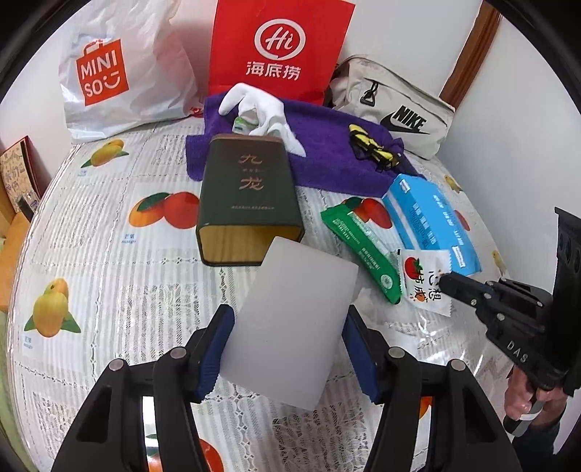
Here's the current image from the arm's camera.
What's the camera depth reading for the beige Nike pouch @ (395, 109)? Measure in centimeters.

37 centimeters.

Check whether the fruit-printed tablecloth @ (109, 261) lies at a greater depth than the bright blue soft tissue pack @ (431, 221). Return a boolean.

False

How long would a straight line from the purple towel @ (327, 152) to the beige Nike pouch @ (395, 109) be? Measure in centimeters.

23 centimeters.

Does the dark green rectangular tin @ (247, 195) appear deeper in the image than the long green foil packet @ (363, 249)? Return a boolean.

False

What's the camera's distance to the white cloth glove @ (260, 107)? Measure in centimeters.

23 centimeters.

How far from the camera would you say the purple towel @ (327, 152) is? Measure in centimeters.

33 centimeters.

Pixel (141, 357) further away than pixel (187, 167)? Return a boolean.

False

